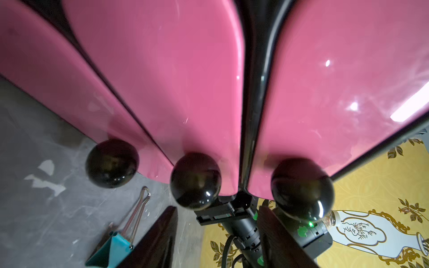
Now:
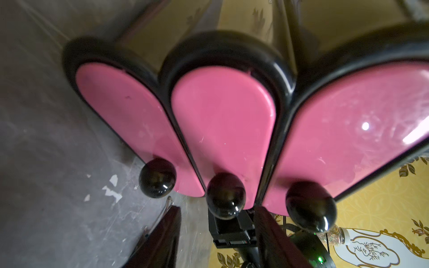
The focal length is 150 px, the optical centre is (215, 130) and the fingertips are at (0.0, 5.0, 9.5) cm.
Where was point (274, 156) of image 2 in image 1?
[254, 126]
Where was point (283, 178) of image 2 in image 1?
[268, 155]
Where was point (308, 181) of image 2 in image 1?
[299, 158]
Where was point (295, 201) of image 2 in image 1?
[283, 184]
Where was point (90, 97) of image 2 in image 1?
out of view
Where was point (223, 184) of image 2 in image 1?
[190, 167]
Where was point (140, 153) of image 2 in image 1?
[90, 132]
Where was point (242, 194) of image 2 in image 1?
[217, 179]
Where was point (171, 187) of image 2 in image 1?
[132, 173]
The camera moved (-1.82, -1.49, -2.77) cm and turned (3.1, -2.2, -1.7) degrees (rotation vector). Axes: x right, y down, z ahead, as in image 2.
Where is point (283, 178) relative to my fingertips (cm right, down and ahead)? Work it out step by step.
Match in image 1: (268, 155)
Lens distortion: small, but non-square pixels can throw off triangulation
Estimated depth ≈ 10.4 cm
Right of the camera ≈ 4.7 cm
Down from the camera ≈ 3.1 cm
From the fingertips = (right, down, depth) − fingertips = (4.7, 3.1, 10.4) − (0.0, 5.0, 9.5) = (4.7, -1.9, 0.9) cm
Would the fingertips close on that exact spot? no
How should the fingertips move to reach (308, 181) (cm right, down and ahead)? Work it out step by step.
Match in image 1: (299, 158)
Lens distortion: small, but non-square pixels can throw off triangulation
Estimated depth ≈ 10.0 cm
Right of the camera ≈ 6.2 cm
Down from the camera ≈ 3.2 cm
From the fingertips = (right, down, depth) − fingertips = (6.2, 3.2, 10.0) − (0.0, 5.0, 9.5) = (6.2, -1.8, 0.5) cm
Would the fingertips close on that exact spot? no
